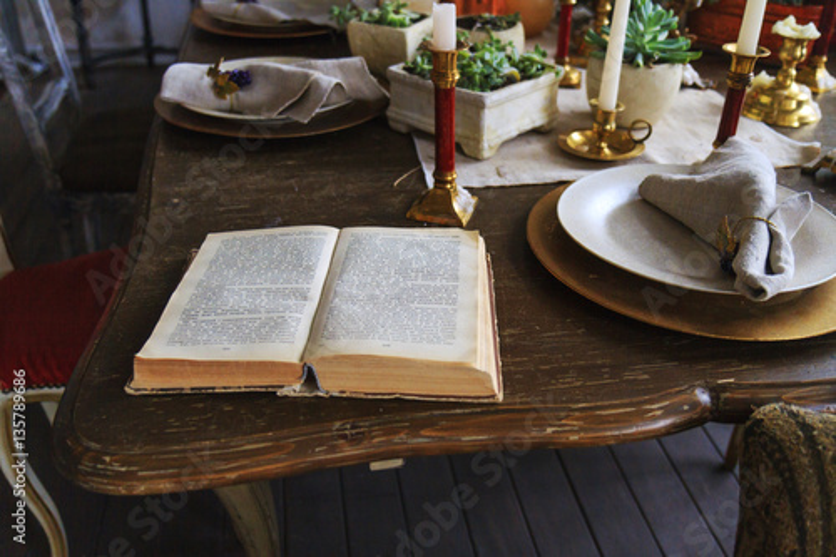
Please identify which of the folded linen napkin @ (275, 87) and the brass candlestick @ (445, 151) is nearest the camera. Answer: That would be the brass candlestick.
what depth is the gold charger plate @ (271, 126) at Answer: About 1.395 m from the camera.
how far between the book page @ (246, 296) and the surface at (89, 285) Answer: About 0.471 m apart.
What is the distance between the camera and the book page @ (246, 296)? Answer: That's 1.034 m.
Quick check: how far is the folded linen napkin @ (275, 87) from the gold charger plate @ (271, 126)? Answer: I'd say 0.048 m.
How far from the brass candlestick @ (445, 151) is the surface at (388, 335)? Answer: Approximately 0.268 m.
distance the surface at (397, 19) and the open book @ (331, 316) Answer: My estimate is 0.643 m.
